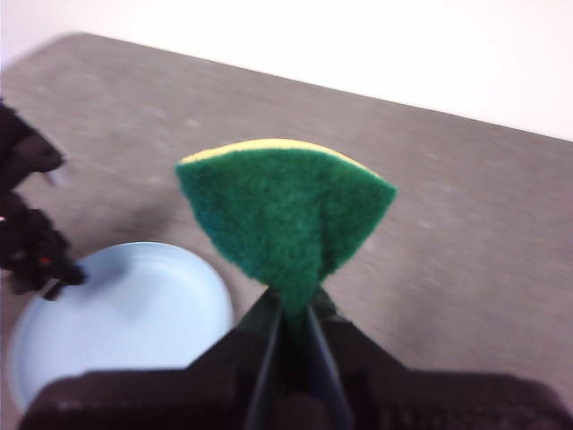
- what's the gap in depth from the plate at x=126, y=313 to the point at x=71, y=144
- 8 inches
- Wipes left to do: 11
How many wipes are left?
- 11 wipes
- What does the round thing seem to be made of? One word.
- Plastic
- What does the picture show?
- A black gripper holds a soft green item with a yellow edge above a grey-brown surface, with a pale blue dish and part of another black robotic device on the left.
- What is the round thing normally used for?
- It is normally used for holding or serving food.
